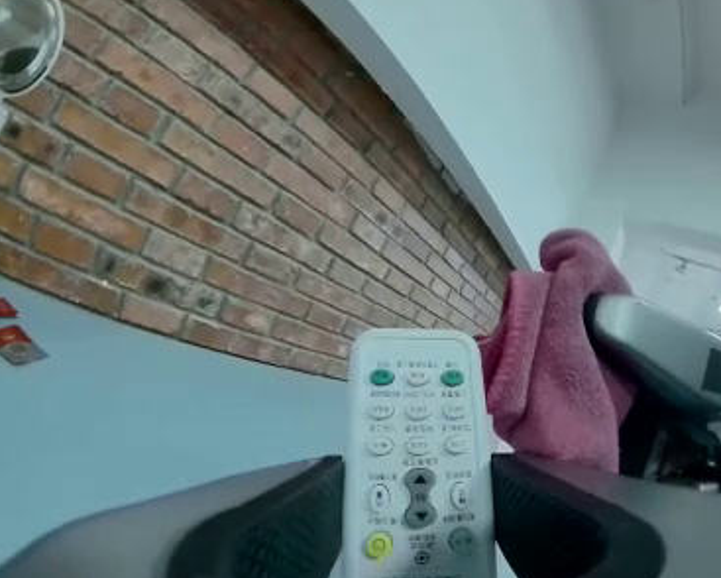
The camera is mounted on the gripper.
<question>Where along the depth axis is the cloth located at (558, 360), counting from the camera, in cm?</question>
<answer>8.7 centimeters.</answer>
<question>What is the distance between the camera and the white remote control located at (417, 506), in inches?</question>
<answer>2.9 inches.</answer>
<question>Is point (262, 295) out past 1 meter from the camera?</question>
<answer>Nope.</answer>
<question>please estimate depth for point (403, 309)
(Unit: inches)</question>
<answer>34.3 inches.</answer>
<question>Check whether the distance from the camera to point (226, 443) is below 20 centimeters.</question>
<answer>Nope.</answer>
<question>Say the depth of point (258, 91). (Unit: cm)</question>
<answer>50.3 centimeters.</answer>
